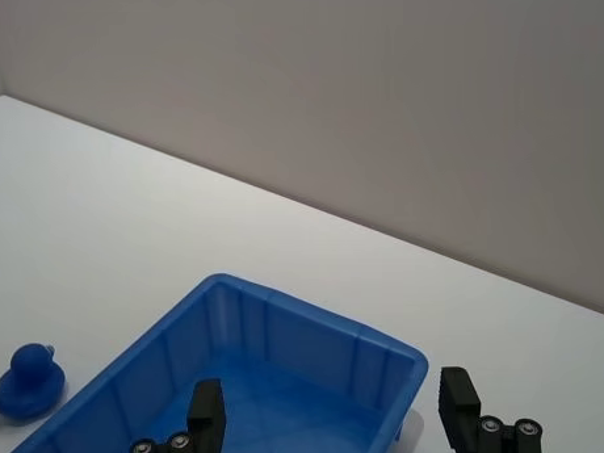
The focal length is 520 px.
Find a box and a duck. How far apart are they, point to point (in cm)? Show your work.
Box: at (294, 336), depth: about 38.8 cm
Duck: at (25, 381), depth: about 36.4 cm
Gap across the image: about 19.2 cm
Depth gap = 38.8 - 36.4 = 2.4 cm
Total distance = sqrt(gap across the image^2 + depth gap^2) = sqrt(19.2^2 + 2.4^2) = 19.3 cm
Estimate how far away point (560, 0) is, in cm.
38.2
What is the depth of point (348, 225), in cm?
58.4
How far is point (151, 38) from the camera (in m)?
0.62
